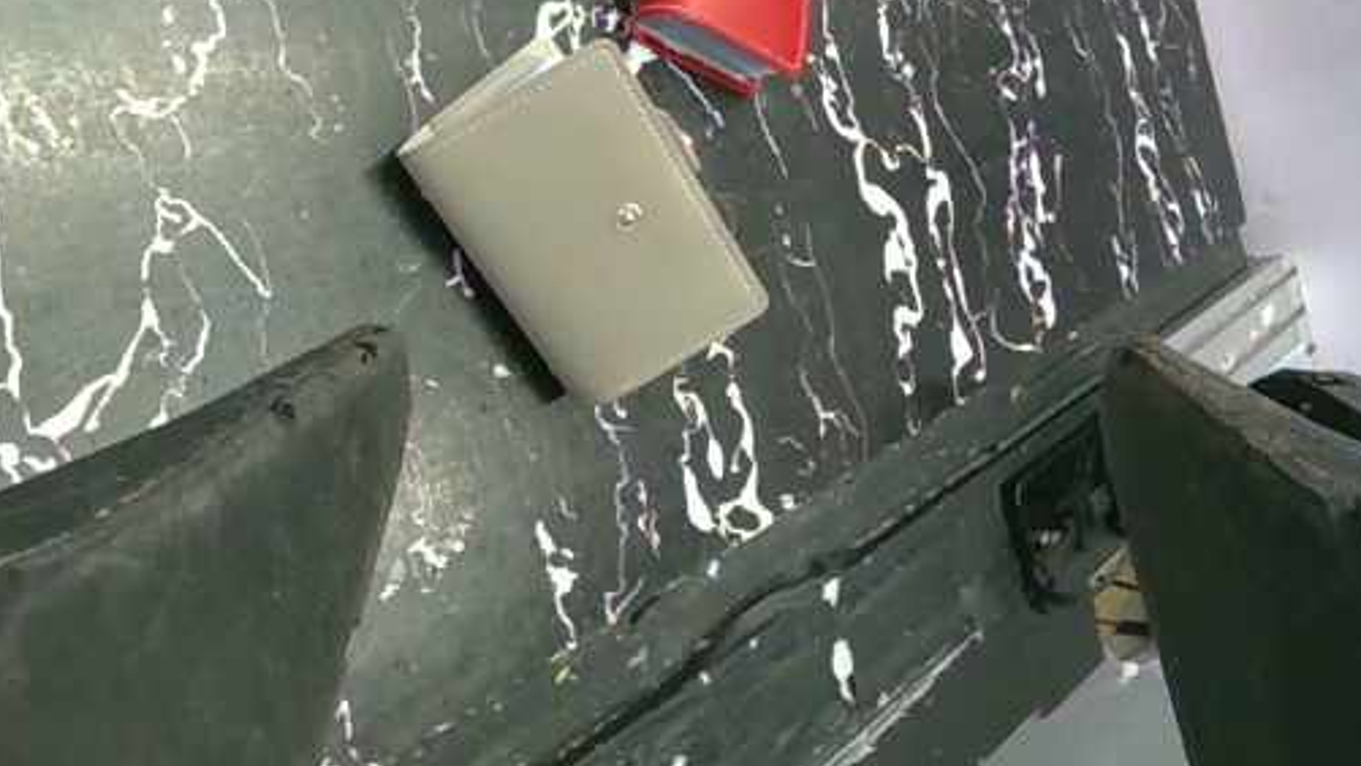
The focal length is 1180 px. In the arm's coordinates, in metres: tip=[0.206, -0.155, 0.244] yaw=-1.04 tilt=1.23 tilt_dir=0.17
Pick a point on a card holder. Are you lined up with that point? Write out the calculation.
Card holder: pixel (547, 161)
Going straight down, the gripper lands at: (136, 403)
Error right in the image ~ 0.097 m
Error up in the image ~ 0.076 m
Image right, in the arm's axes = (cos(yaw), sin(yaw)) = (cos(-1.04), sin(-1.04)) = (0.506, -0.862)
Image up, in the arm's axes = (-sin(yaw), cos(yaw)) = (0.862, 0.506)
Move = error right * image right + error up * image up = 0.097 * (0.506, -0.862) + 0.076 * (0.862, 0.506) = (0.115, -0.045) m
Goal = tip + move = (0.206, -0.155) + (0.115, -0.045) = (0.321, -0.200) m
Distance to move = sqrt(0.115**2 + (-0.045)**2) = 0.123 m
Lined up (within 0.02 m)? 0.123 >= 0.02, so no
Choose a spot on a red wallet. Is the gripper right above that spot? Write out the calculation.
Red wallet: pixel (721, 4)
Going straight down, the gripper lands at: (136, 403)
Error right in the image ~ 0.173 m
Error up in the image ~ 0.152 m
Image right, in the arm's axes = (cos(yaw), sin(yaw)) = (cos(-1.04), sin(-1.04)) = (0.506, -0.862)
Image up, in the arm's axes = (-sin(yaw), cos(yaw)) = (0.862, 0.506)
Move = error right * image right + error up * image up = 0.173 * (0.506, -0.862) + 0.152 * (0.862, 0.506) = (0.219, -0.072) m
Goal = tip + move = (0.206, -0.155) + (0.219, -0.072) = (0.425, -0.227) m
Distance to move = sqrt(0.219**2 + (-0.072)**2) = 0.231 m
Lined up (within 0.02 m)? 0.231 >= 0.02, so no
